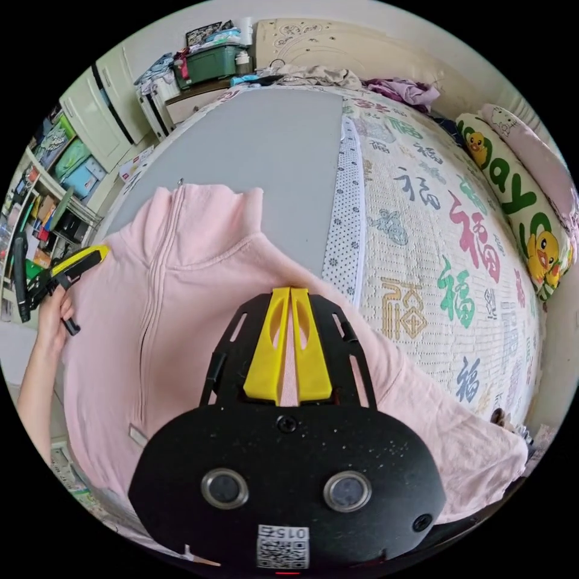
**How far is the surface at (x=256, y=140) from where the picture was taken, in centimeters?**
27.0 centimeters from the camera.

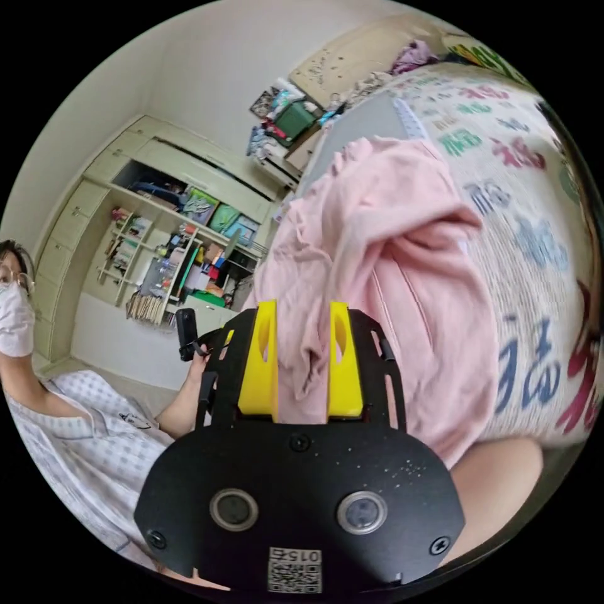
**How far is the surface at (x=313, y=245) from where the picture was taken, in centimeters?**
36.9 centimeters from the camera.

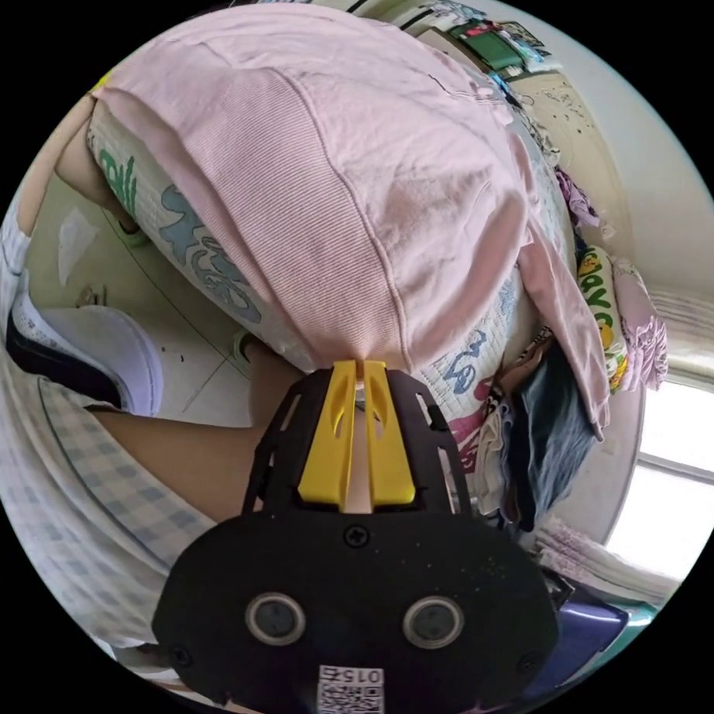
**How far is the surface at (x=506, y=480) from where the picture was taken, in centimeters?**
29.3 centimeters from the camera.

